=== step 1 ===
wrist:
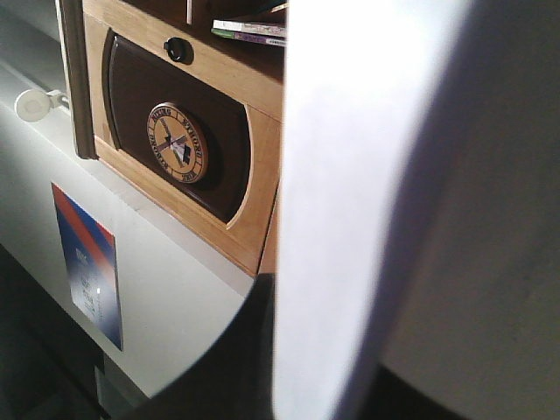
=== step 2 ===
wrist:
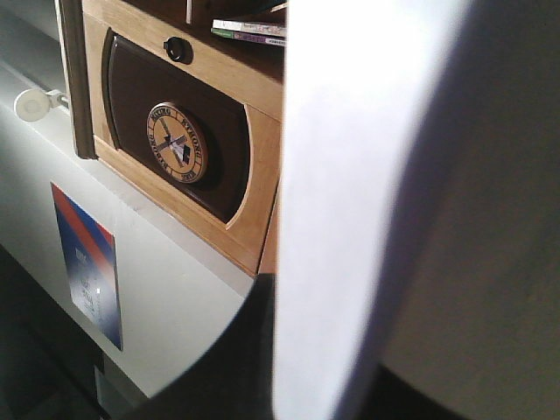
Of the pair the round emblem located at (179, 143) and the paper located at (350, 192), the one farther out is the round emblem.
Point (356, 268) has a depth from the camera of 55 millimetres.
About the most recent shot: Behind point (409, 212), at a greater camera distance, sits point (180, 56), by 706 millimetres.
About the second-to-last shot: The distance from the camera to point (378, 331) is 64 millimetres.
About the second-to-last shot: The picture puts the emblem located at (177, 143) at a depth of 889 millimetres.
